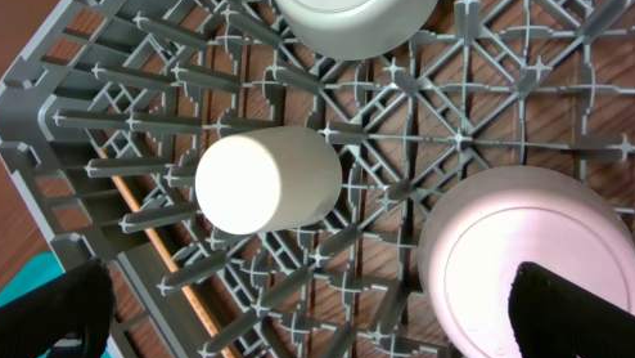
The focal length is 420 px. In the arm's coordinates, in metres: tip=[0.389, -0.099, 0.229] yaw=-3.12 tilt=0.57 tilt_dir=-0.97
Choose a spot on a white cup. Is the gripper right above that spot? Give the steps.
White cup: pixel (269, 170)
Where the gripper would land: (412, 193)
Offset right in the picture ≈ -0.067 m
Offset up in the picture ≈ 0.019 m
Picture right, in the arm's axes = (cos(yaw), sin(yaw)) = (cos(-3.12), sin(-3.12)) = (-1.000, -0.022)
Picture up, in the arm's axes = (-sin(yaw), cos(yaw)) = (0.022, -1.000)
Move = offset right × picture right + offset up × picture up = -0.067 × (-1.000, -0.022) + 0.019 × (0.022, -1.000) = (0.067, -0.018) m
Target = tip + move = (0.389, -0.099) + (0.067, -0.018) = (0.456, -0.117) m
Length of the move = √(0.067² + (-0.018)²) = 0.069 m
Lined up (within 0.02 m)? 0.069 ≥ 0.02, so no
